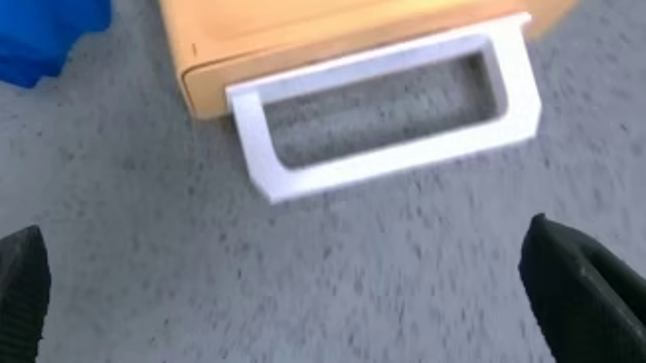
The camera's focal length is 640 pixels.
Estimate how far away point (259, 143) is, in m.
0.31
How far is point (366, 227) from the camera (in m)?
0.35
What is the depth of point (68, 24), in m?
0.34
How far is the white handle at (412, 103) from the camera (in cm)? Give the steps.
Actual size ≈ 14.6 cm
Endpoints: (243, 146), (533, 74)
Size in pixels = √((533 − 243)² + (146 − 74)²) = 299 px
Depth = focal length × actual size ÷ size in pixels = 640 × 14.6 ÷ 299 = 31.3 cm
